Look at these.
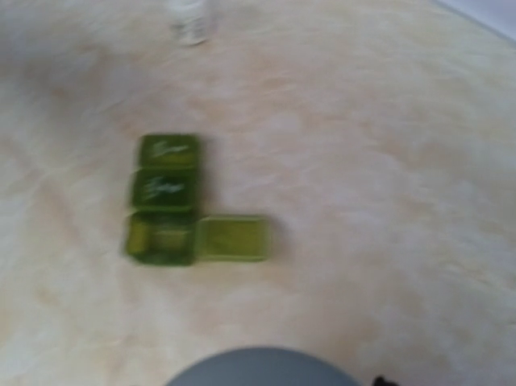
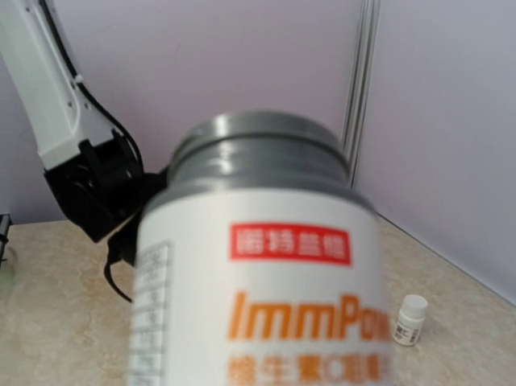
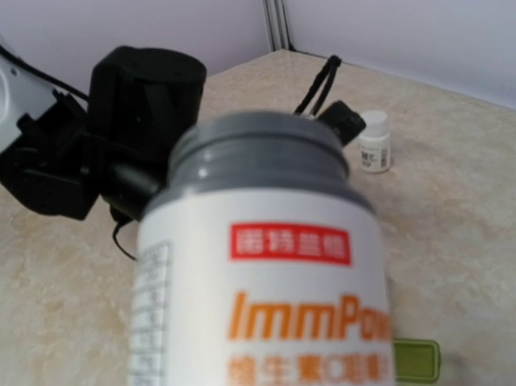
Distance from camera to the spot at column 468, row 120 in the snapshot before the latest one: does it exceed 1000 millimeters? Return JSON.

{"value": false}

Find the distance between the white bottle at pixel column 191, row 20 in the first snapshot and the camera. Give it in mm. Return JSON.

{"value_mm": 329}

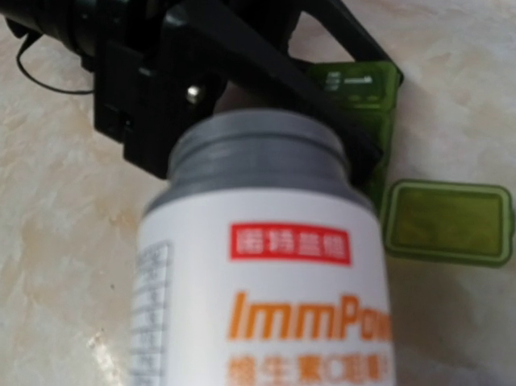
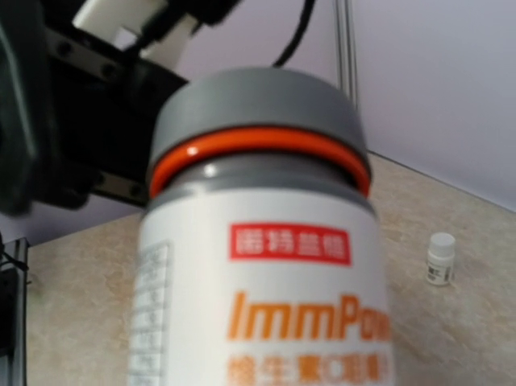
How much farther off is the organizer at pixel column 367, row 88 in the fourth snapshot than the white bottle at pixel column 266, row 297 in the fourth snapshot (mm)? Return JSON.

{"value_mm": 104}

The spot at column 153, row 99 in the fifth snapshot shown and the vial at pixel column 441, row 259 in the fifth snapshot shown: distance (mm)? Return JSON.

{"value_mm": 406}

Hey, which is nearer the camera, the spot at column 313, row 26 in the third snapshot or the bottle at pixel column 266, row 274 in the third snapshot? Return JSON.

{"value": "bottle at pixel column 266, row 274 in the third snapshot"}

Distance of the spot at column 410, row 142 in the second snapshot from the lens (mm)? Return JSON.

{"value_mm": 798}

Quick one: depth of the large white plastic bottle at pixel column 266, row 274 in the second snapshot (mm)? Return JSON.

{"value_mm": 58}

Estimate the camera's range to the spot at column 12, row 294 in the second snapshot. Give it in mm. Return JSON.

{"value_mm": 494}

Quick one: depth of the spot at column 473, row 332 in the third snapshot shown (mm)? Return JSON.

{"value_mm": 250}

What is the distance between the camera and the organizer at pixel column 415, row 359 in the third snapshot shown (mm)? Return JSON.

{"value_mm": 221}

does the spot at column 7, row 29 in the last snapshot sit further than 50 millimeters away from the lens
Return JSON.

{"value": true}

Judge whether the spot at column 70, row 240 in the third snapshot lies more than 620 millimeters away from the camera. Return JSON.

{"value": false}

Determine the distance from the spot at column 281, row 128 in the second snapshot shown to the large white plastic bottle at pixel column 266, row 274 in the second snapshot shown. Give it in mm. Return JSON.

{"value_mm": 31}

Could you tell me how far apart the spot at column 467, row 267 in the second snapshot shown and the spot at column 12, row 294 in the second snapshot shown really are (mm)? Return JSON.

{"value_mm": 733}

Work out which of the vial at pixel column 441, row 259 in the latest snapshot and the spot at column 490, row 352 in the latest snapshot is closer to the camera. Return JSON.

{"value": "spot at column 490, row 352 in the latest snapshot"}

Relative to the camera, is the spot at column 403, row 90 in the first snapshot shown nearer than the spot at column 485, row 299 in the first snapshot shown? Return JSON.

{"value": false}

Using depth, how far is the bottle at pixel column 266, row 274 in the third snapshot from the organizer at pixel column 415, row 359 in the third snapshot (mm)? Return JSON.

{"value_mm": 205}

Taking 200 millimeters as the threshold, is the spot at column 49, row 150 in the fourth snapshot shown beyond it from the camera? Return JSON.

{"value": true}

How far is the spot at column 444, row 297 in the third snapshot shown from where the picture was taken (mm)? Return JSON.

{"value_mm": 279}

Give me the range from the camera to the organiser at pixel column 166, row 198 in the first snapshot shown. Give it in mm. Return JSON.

{"value_mm": 244}

